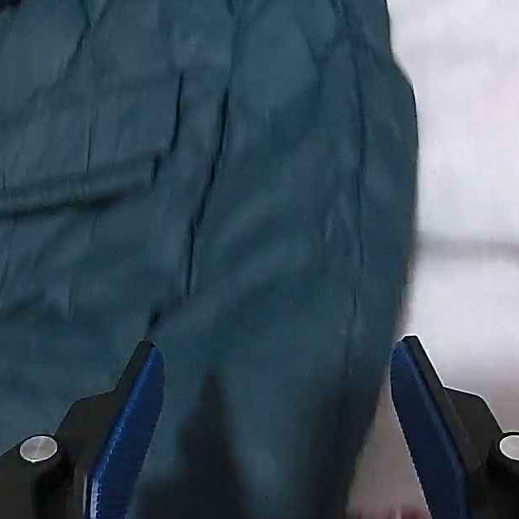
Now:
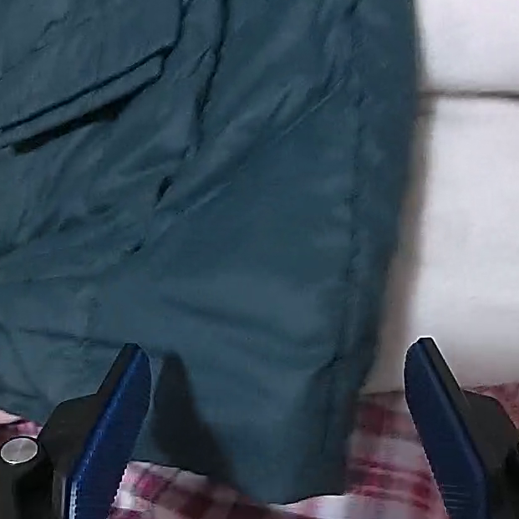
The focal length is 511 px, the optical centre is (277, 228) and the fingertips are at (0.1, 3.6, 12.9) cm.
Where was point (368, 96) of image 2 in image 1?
[364, 270]
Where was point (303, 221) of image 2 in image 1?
[293, 394]
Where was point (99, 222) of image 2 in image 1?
[88, 335]
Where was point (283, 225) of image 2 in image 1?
[274, 395]
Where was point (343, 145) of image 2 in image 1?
[339, 326]
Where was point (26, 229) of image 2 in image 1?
[5, 297]
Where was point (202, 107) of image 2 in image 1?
[195, 228]
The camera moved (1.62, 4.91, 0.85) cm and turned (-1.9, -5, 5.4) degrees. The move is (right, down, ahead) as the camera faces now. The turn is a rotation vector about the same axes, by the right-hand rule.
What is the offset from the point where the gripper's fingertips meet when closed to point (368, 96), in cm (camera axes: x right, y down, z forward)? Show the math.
Match in image 1: (364, 270)
Lens distortion: small
Corrected for the turn = (364, 270) rotated by (1.9, 5, -5.4) degrees = (413, 243)
Disparity in y = 243 - 96 = 147 px
Pixels from centre = 243 - 228 = 15 px
Depth = (focal length · move down - pixels from centre · move ahead) / disparity = (511 · 4.91 - 15 · 0.85) / 147 = (2509.01 - 12.75) / 147 = 2496.26 / 147 = 17.0 cm
Right of the camera = (x - centre x) · depth / focal length = (368 - 277) · 17.0 / 511 = 3.0 cm
Down from the camera = (y - centre y) · depth / focal length = (96 - 228) · 17.0 / 511 = -4.4 cm
From the fingertips = (right, down, depth) - fingertips = (3.0, -4.4, 17.0) - (0.1, 3.6, 12.9) = (2.9, -8.0, 4.1) cm
Is that point where the fingertips would close? no
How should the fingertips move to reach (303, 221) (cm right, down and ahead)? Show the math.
Match in image 1: (293, 394)
Lens distortion: small
Corrected for the turn = (293, 394) rotated by (1.9, 5, -5.4) degrees = (352, 372)
Disparity in y = 372 - 221 = 151 px
Pixels from centre = 372 - 228 = 144 px
Depth = (focal length · move down - pixels from centre · move ahead) / disparity = (511 · 4.91 - 144 · 0.85) / 151 = (2509.01 - 122.4) / 151 = 2386.61 / 151 = 15.8 cm
Right of the camera = (x - centre x) · depth / focal length = (303 - 277) · 15.8 / 511 = 0.8 cm
Down from the camera = (y - centre y) · depth / focal length = (221 - 228) · 15.8 / 511 = -0.2 cm
From the fingertips = (right, down, depth) - fingertips = (0.8, -0.2, 15.8) - (0.1, 3.6, 12.9) = (0.7, -3.8, 2.9) cm
Is that point where the fingertips would close? no
